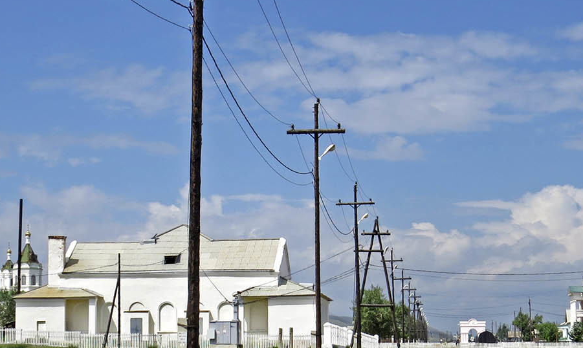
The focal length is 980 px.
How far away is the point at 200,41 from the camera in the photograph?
24.2 meters

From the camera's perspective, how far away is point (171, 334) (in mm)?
76108

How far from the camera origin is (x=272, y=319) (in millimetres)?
77861

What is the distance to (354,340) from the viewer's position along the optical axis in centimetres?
6777

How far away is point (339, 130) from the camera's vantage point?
46227mm

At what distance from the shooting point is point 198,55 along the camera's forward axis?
78.9ft

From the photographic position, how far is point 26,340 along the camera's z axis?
75346mm

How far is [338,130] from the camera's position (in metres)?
46.2

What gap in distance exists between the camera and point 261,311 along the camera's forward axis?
7954cm
